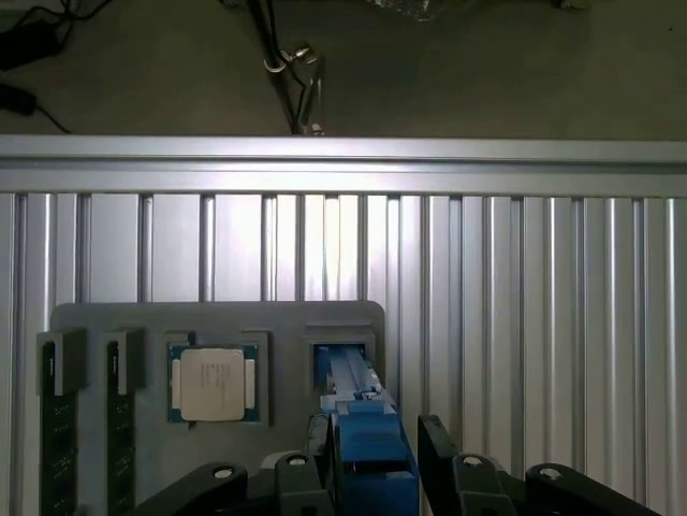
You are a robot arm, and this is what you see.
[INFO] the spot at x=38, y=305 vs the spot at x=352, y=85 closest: The spot at x=38, y=305.
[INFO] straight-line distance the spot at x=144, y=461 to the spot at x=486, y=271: 9.6 in.
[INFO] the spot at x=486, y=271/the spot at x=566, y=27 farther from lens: The spot at x=566, y=27.
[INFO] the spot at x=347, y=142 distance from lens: 10.7 in.
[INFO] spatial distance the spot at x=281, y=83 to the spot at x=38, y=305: 13.1 in.
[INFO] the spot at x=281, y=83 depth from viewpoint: 18.5 in.
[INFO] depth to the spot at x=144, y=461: 10.0 in.
